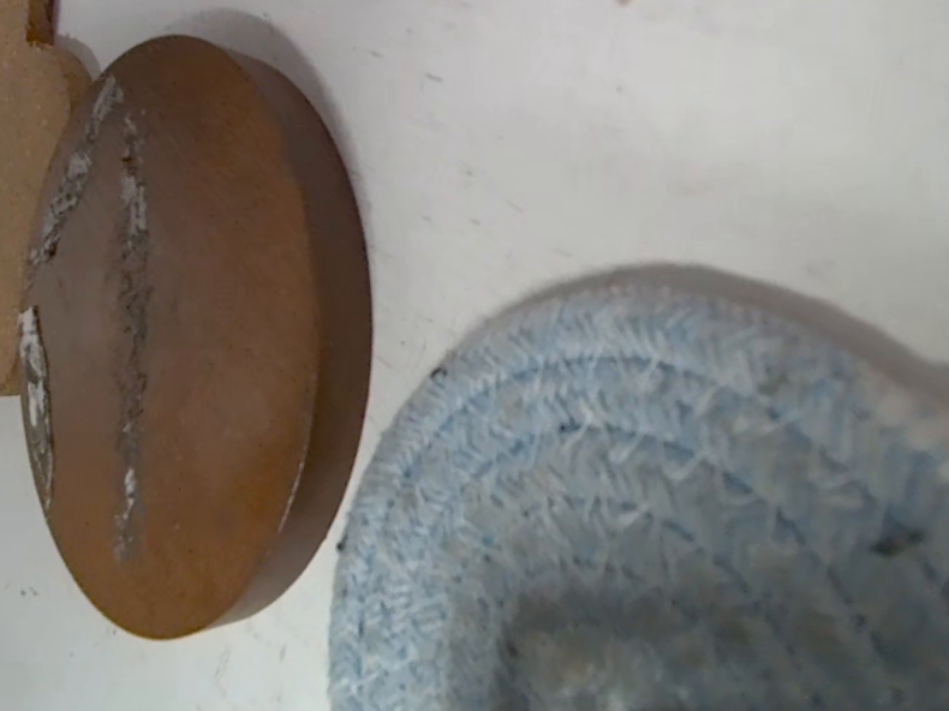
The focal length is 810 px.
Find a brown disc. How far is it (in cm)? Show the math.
Location: (200, 287)
Endpoints: (195, 40), (195, 629)
Apparent span = 629 - 40 = 589 px
Physical span ≈ 10.1 cm
Distance from the camera = focal length × physical span / apparent span = 810 × 10.1 / 589 = 13.9 cm
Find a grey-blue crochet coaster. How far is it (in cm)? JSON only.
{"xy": [688, 547], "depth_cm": 9.2}
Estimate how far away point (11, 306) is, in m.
0.209
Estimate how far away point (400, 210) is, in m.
0.131
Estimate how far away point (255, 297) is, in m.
0.137
